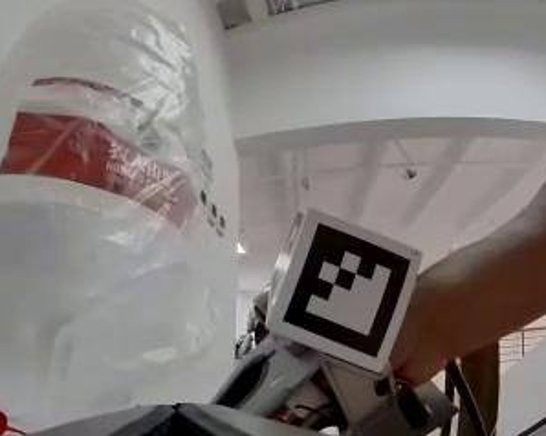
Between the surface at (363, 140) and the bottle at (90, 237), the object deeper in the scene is the surface at (363, 140).
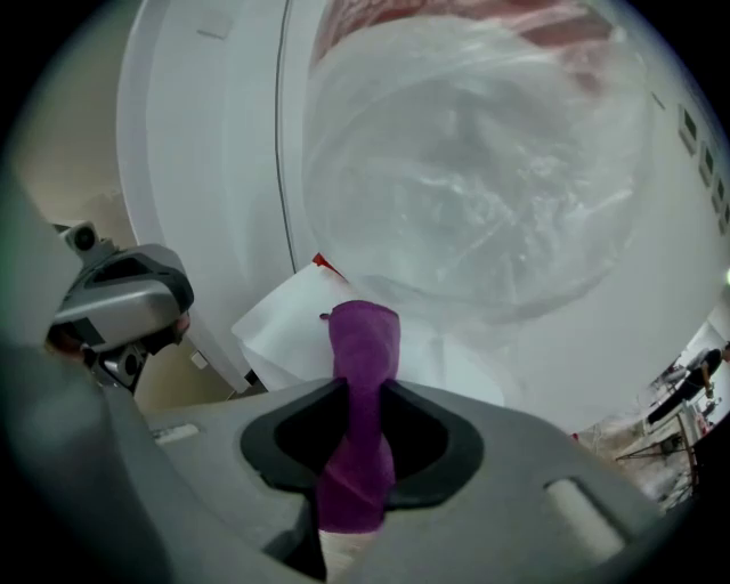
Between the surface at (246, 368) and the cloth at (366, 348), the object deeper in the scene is the surface at (246, 368).
